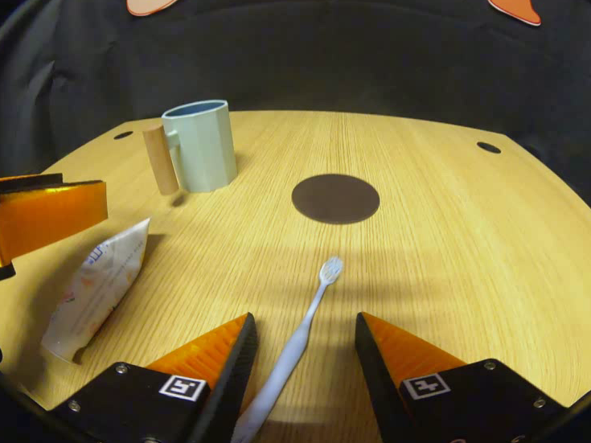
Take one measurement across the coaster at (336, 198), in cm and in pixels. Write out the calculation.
True span: about 8.8 cm
Opposite edges: (291, 199), (379, 199)
Apparent span = 379 - 291 = 88 px
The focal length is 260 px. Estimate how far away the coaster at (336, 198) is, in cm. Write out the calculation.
Distance from the camera = focal length * true span / apparent span = 260 * 8.8 / 88 = 26.0 cm
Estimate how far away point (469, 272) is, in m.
0.166
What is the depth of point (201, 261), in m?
0.186
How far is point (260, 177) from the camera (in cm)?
28.9
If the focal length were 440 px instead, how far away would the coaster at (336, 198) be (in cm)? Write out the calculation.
Distance from the camera = focal length * true span / apparent span = 440 * 8.8 / 88 = 44.0 cm
